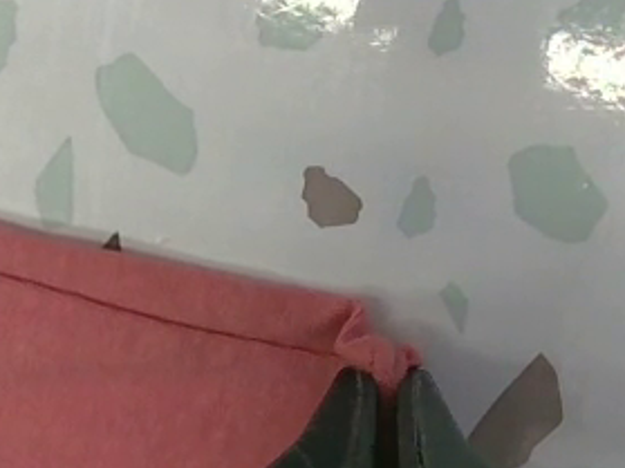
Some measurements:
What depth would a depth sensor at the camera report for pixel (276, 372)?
Looks like 149 millimeters.

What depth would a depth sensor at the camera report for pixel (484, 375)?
Looks like 147 millimeters.

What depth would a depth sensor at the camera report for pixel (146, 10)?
Looks like 140 millimeters.

